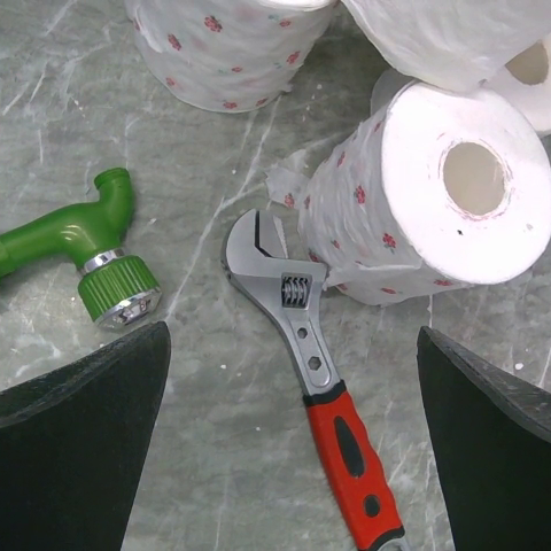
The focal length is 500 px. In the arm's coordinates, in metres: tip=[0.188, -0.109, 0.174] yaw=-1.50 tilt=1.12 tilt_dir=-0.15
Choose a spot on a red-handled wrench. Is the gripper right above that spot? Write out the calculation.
Red-handled wrench: at (281, 281)
Going straight down, the gripper lands at: (191, 353)
Gap right in the picture: about 0.051 m
Gap up in the picture: about 0.045 m
Picture right, in the arm's axes = (cos(yaw), sin(yaw)) = (cos(-1.50), sin(-1.50)) = (0.071, -0.997)
Picture up, in the arm's axes = (-sin(yaw), cos(yaw)) = (0.997, 0.071)
Move = gap right * picture right + gap up * picture up = 0.051 * (0.071, -0.997) + 0.045 * (0.997, 0.071) = (0.048, -0.048) m
Goal = tip + move = (0.188, -0.109) + (0.048, -0.048) = (0.236, -0.157) m
Distance to move = sqrt(0.048^2 + (-0.048)^2) = 0.068 m
Lined up (within 0.02 m)? 0.068 >= 0.02, so no
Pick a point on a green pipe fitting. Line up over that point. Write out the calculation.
Green pipe fitting: at (78, 232)
Going straight down, the gripper lands at: (191, 353)
Gap right in the picture: about -0.067 m
Gap up in the picture: about 0.061 m
Picture right, in the arm's axes = (cos(yaw), sin(yaw)) = (cos(-1.50), sin(-1.50)) = (0.071, -0.997)
Picture up, in the arm's axes = (-sin(yaw), cos(yaw)) = (0.997, 0.071)
Move = gap right * picture right + gap up * picture up = -0.067 * (0.071, -0.997) + 0.061 * (0.997, 0.071) = (0.056, 0.071) m
Goal = tip + move = (0.188, -0.109) + (0.056, 0.071) = (0.244, -0.038) m
Distance to move = sqrt(0.056^2 + 0.071^2) = 0.090 m
Lined up to begin with (within 0.02 m)? 0.090 >= 0.02, so no
